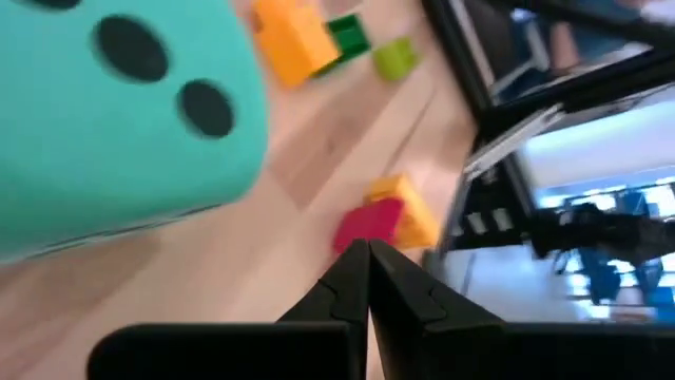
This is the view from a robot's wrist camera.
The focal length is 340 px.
depth excess of the spot at pixel (139, 290) over the spot at pixel (232, 155) ... 1.8 in
estimated 3D distance, the spot at pixel (600, 138) to the spot at pixel (612, 295) ... 82.3 in
the spot at pixel (600, 138) depth beyond the spot at pixel (499, 298) ... 37.3 in
